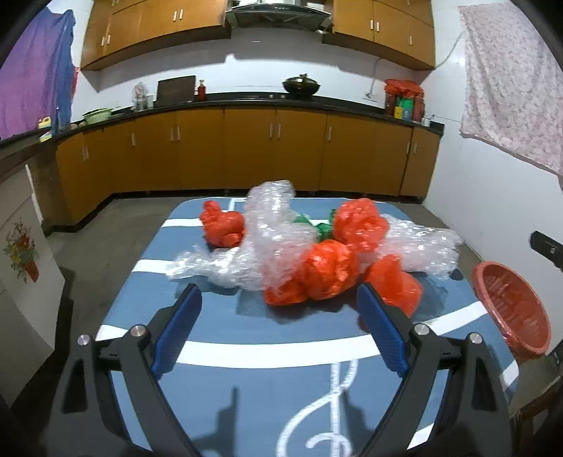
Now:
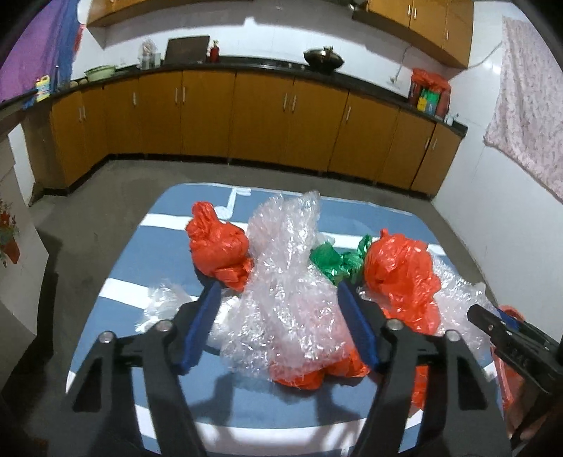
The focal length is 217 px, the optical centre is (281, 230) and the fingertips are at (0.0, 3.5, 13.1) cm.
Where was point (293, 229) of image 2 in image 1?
[270, 202]
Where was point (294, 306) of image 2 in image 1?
[276, 245]
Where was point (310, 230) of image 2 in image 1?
[284, 201]
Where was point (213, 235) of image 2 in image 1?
[219, 218]
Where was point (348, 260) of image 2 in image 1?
[321, 227]
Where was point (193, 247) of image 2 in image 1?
[206, 228]
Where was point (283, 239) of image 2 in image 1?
[264, 209]
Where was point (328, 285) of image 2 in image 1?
[300, 231]
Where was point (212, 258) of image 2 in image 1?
[220, 229]
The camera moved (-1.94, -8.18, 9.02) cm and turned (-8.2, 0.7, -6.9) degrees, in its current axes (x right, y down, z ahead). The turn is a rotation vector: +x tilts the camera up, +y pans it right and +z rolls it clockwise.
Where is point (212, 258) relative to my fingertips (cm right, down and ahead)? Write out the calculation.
Same point in image 1: (220, 229)
Lens distortion: small
Without the rotation = (220, 229) rotated by (8.2, -0.7, 6.9) degrees = (219, 190)
Parallax in y = 190 − 258 = -68 px
Pixels from centre = 190 − 230 = -40 px
Depth = (focal length × move down − pixels from centre × move ahead) / parallax = (217 × (-8.18) − (-40) × 9.02) / (-68) = (-1775.06 − (-360.8)) / (-68) = -1414.26 / (-68) = 20.8 cm
Right of the camera ≈ -6.9 cm
Down from the camera ≈ 2.8 cm
Offset = (right, down, depth) − fingertips = (-6.9, 2.8, 20.8) − (0.0, 3.5, 13.1) = (-6.9, -0.7, 7.7) cm
Is that point where the fingertips would close? no
